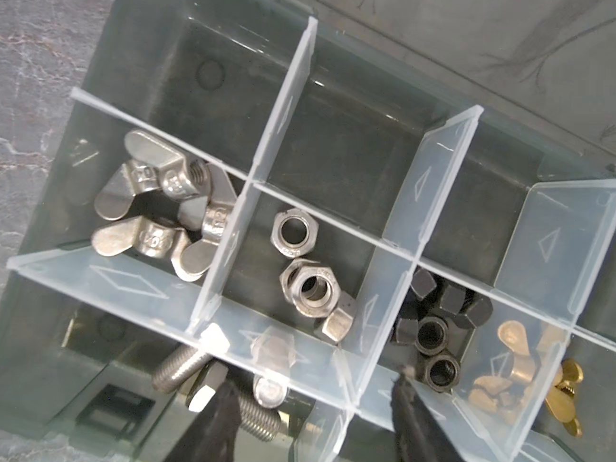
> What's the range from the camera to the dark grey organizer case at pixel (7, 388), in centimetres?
15 centimetres
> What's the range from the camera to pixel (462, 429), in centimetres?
16 centimetres
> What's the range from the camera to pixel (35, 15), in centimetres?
17 centimetres
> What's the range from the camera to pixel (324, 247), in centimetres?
18 centimetres
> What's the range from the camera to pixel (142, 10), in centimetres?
14 centimetres
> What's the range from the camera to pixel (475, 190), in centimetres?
18 centimetres
